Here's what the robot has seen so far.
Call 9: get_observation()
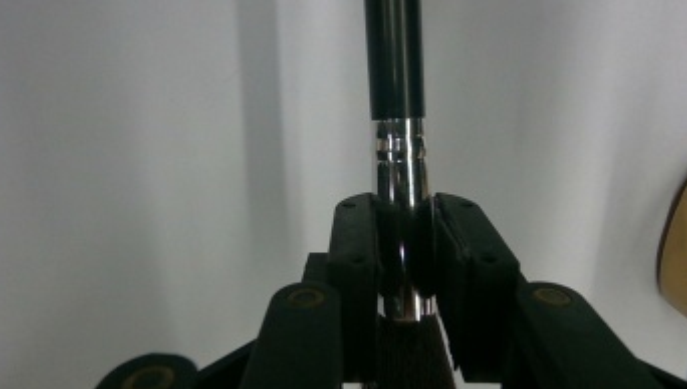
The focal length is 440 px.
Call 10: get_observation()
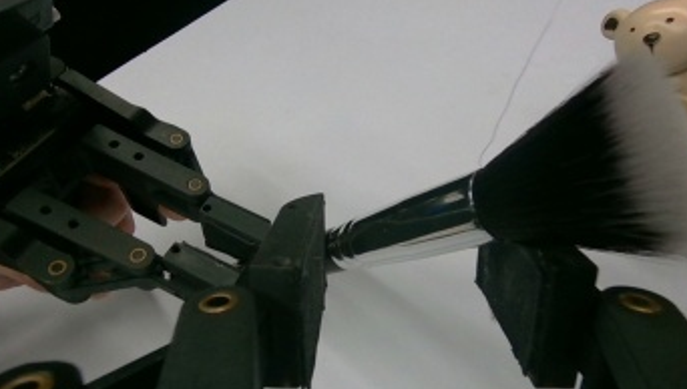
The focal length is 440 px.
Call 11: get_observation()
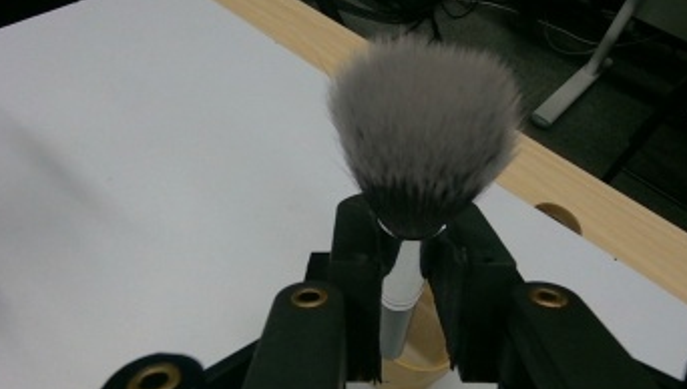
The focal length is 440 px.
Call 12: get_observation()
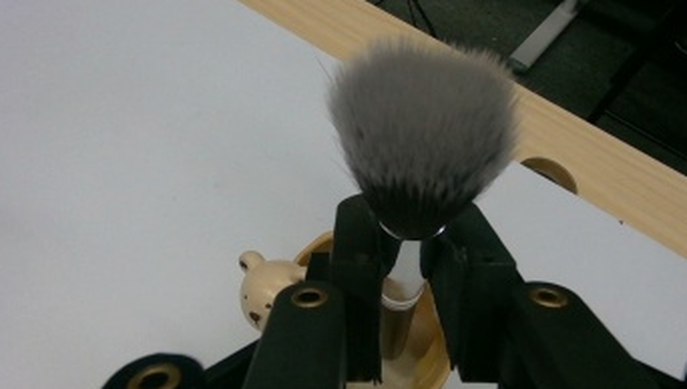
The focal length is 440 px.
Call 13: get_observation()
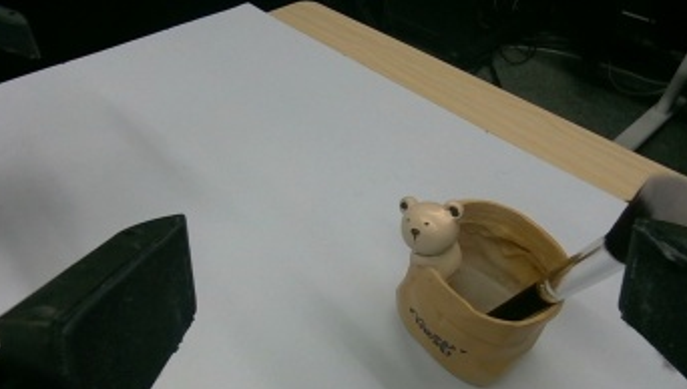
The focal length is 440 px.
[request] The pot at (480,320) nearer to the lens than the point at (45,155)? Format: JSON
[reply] {"answer": true}
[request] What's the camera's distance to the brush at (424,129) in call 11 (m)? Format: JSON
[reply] {"answer_m": 0.066}
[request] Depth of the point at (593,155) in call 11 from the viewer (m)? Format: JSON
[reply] {"answer_m": 1.316}
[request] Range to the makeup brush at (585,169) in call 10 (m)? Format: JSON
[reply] {"answer_m": 0.057}
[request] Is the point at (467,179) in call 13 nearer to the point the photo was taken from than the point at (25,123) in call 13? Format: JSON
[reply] {"answer": true}
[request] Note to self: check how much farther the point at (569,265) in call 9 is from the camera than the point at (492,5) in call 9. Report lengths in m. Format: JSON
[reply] {"answer_m": 0.034}
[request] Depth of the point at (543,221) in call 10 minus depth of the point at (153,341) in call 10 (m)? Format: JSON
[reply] {"answer_m": -0.170}
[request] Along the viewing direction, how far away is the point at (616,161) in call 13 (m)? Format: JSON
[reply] {"answer_m": 0.397}
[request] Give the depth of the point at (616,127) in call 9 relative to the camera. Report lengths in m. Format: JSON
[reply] {"answer_m": 0.179}
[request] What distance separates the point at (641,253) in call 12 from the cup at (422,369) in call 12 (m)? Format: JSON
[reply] {"answer_m": 0.198}
